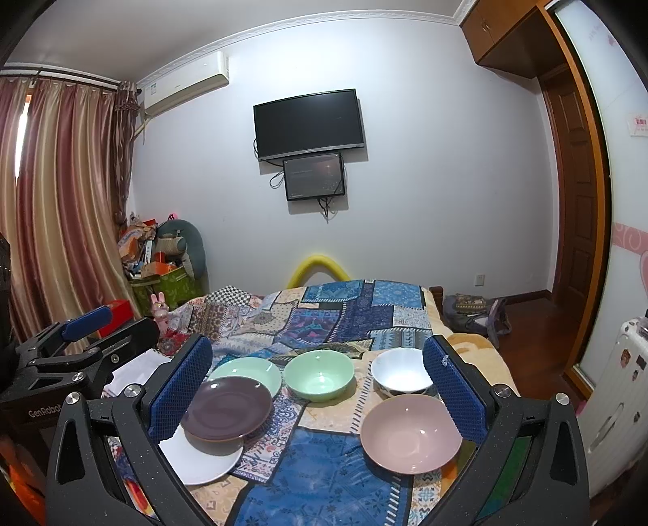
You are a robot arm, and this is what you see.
[INFO] the spot at <372, 89> distance from viewpoint (m): 1.4
[INFO] the spot at <205, 94> range from camera (m): 1.6
[INFO] camera depth of the spot at <222, 451> (m): 0.3
[INFO] the spot at <413, 266> observed depth (m): 1.7
[INFO] the spot at <457, 152> observed depth (m): 1.5
[INFO] the spot at <280, 149> distance from viewpoint (m): 1.6
[INFO] depth of the spot at <238, 370> (m): 0.6
